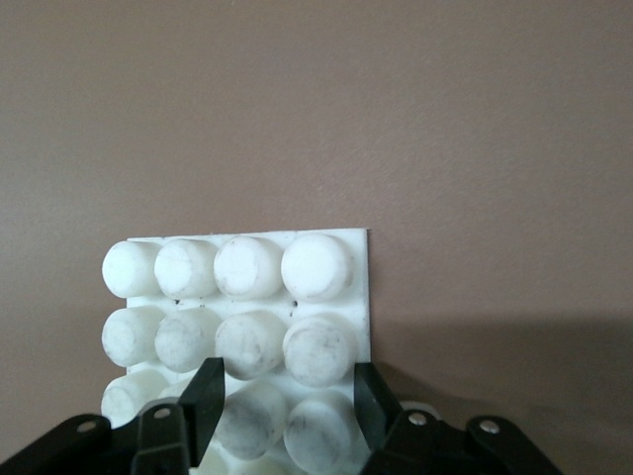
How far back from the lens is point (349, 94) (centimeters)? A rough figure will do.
17
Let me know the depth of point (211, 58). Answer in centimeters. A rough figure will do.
20
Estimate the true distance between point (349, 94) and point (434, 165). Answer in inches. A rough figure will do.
2
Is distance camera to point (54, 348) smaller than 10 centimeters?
no
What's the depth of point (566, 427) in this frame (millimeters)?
132
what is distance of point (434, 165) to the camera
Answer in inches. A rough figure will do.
6
